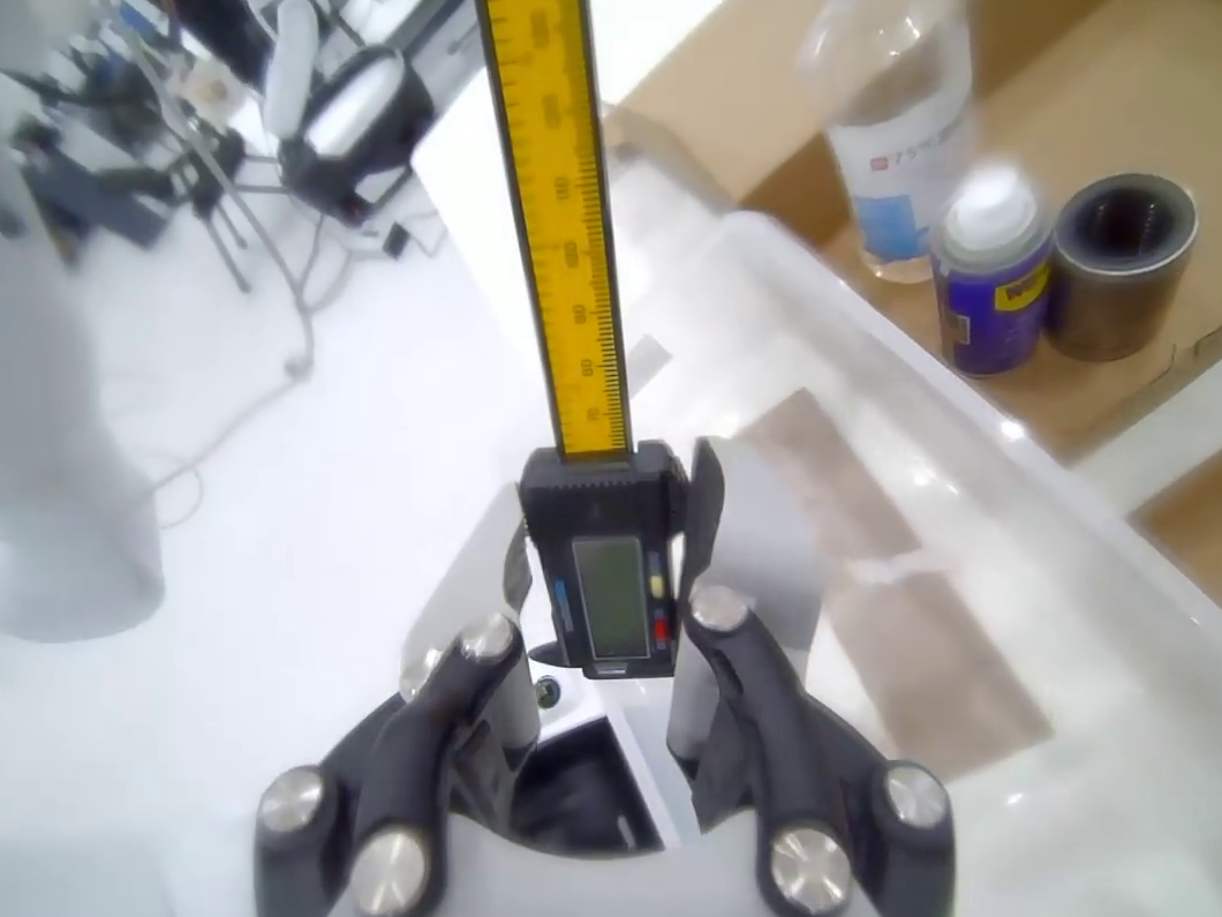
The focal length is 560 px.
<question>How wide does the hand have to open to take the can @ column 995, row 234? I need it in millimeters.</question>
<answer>44 mm</answer>
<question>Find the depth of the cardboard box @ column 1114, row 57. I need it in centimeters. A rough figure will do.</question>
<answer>28 cm</answer>
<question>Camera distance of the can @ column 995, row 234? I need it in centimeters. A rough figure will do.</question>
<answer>20 cm</answer>
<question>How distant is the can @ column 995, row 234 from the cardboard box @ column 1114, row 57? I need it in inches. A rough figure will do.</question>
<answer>9 in</answer>
